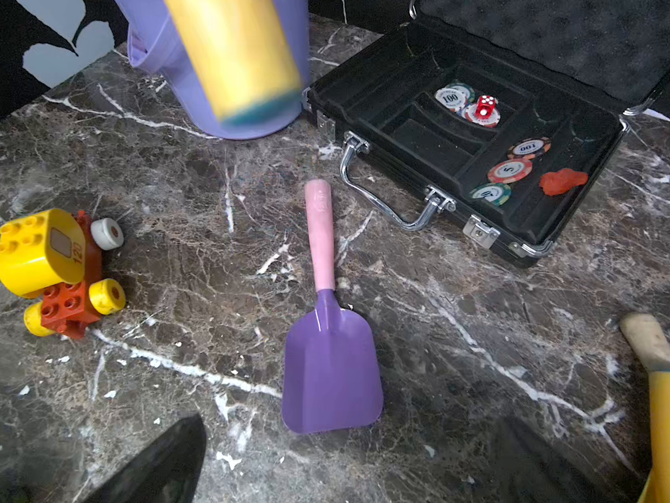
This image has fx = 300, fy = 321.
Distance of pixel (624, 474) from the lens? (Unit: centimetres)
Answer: About 19.3 centimeters.
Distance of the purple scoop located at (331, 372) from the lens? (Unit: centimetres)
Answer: About 22.4 centimeters.
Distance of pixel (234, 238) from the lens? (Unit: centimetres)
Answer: About 29.9 centimeters.
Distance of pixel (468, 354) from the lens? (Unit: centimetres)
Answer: About 23.6 centimeters.
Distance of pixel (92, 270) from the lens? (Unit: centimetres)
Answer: About 26.4 centimeters.
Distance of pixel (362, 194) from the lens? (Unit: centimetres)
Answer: About 31.0 centimeters.
